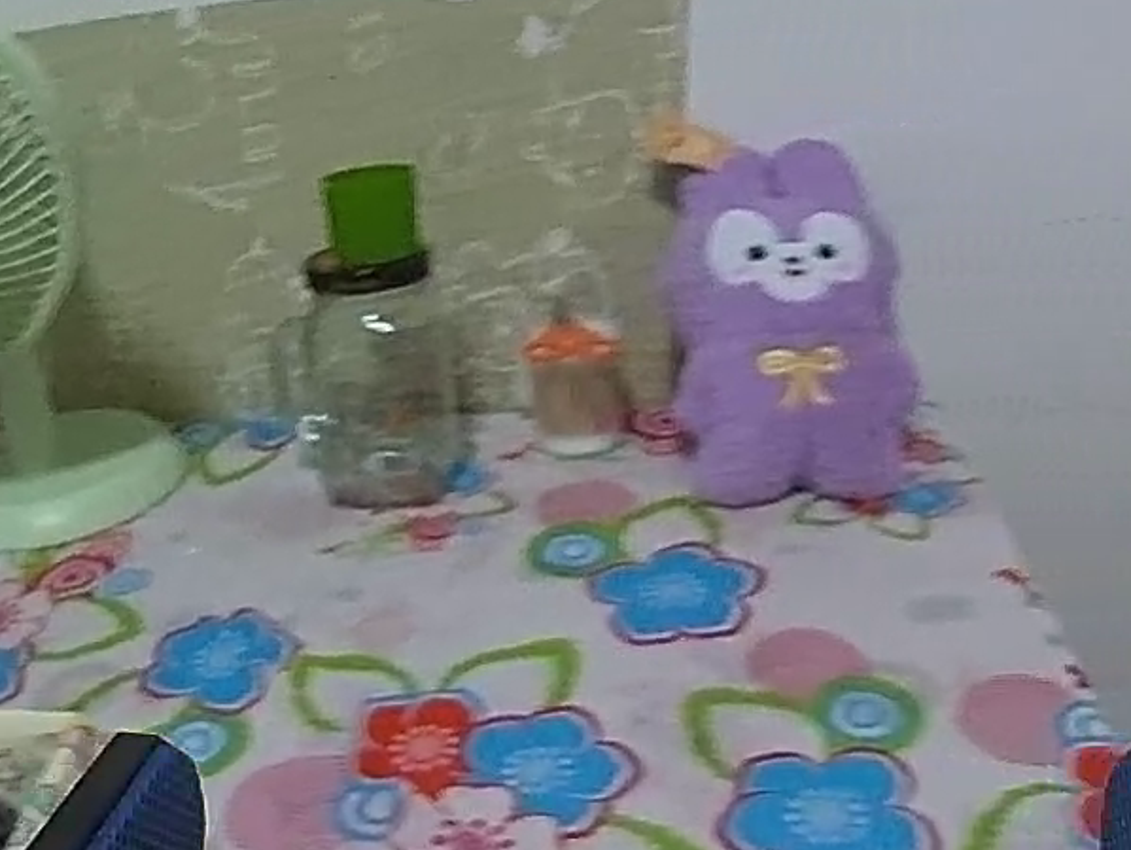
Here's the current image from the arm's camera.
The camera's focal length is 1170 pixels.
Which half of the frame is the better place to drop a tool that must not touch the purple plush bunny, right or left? Left
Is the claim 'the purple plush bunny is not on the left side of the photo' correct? Yes
